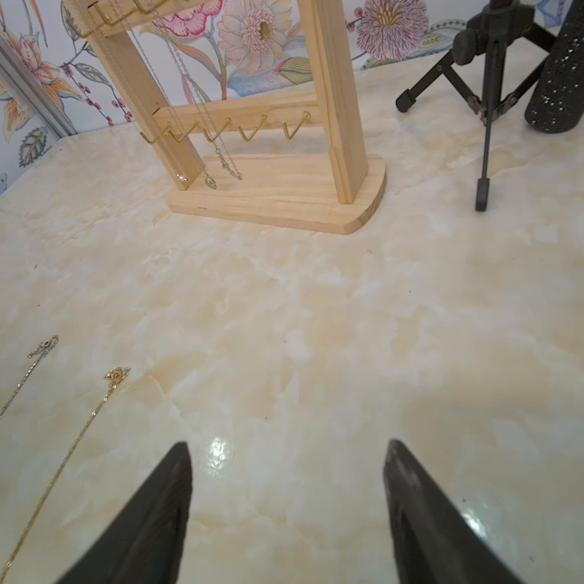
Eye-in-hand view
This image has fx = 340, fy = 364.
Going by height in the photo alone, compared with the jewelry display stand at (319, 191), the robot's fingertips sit lower.
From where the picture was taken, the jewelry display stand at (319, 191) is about 31.8 centimeters away.
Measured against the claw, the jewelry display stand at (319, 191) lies right.
